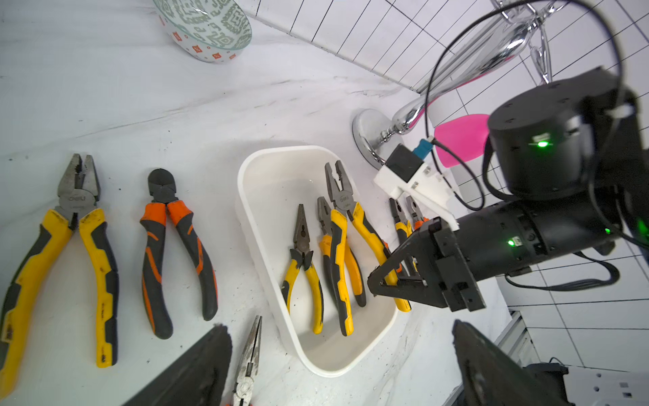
Tapping the yellow pliers near <341, 196> on its left side as the camera sees it: will that move the yellow pliers near <341, 196> away from the yellow-handled pliers near <77, 212>? Answer: yes
Which side should I shove the yellow-handled pliers near <77, 212> from, right or left, so it slides out of the frame across the closer side edge? Answer: right
